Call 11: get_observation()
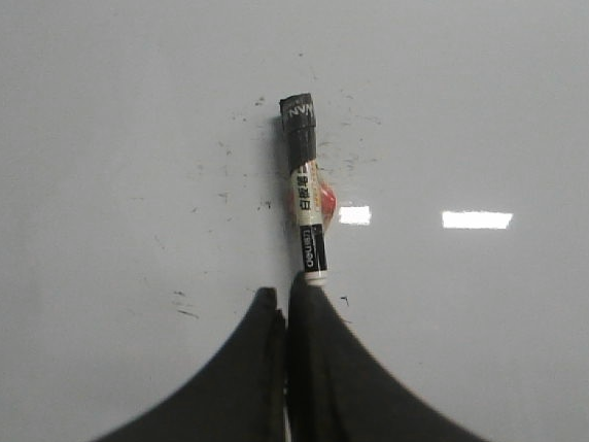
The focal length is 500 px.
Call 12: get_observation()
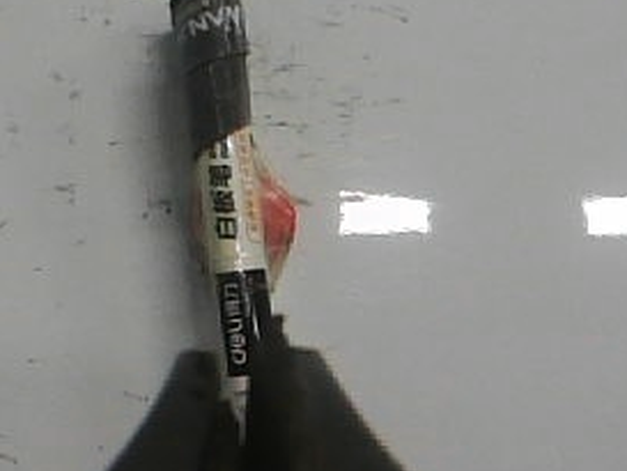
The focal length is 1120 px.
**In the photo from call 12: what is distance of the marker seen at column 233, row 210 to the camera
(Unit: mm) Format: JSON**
{"estimate_mm": 305}

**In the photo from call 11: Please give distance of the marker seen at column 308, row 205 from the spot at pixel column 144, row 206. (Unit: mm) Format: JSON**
{"estimate_mm": 110}

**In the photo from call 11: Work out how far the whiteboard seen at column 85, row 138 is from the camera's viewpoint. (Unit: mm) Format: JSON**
{"estimate_mm": 333}

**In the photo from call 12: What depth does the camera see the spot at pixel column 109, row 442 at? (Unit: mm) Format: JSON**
{"estimate_mm": 326}

